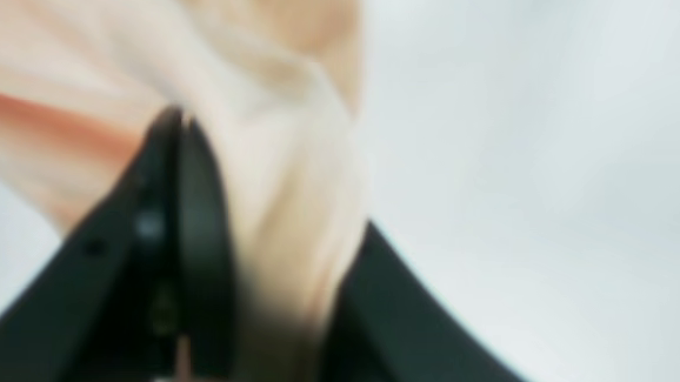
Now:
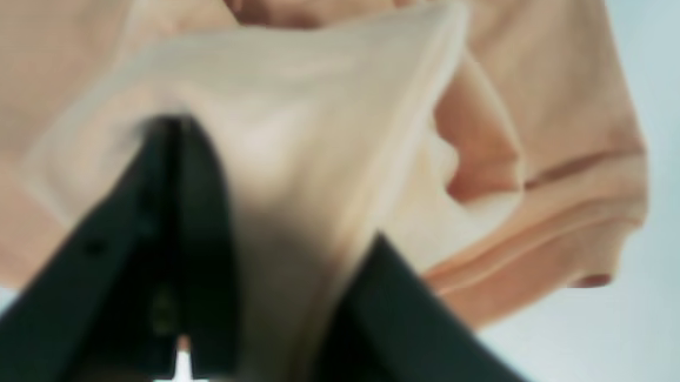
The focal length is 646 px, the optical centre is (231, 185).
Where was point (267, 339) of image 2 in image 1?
on the gripper
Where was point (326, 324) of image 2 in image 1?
on the gripper
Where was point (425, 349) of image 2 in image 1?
on the gripper
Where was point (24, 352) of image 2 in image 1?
on the gripper
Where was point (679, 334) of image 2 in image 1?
out of view
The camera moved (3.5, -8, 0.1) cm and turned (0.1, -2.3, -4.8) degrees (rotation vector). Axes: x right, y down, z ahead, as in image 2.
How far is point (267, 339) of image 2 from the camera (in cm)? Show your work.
Match in image 1: it moves with the camera, so can't triangulate
Estimated depth ~ 9.1 cm
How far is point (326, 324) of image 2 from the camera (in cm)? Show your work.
Match in image 1: it moves with the camera, so can't triangulate
Estimated depth ~ 8.4 cm
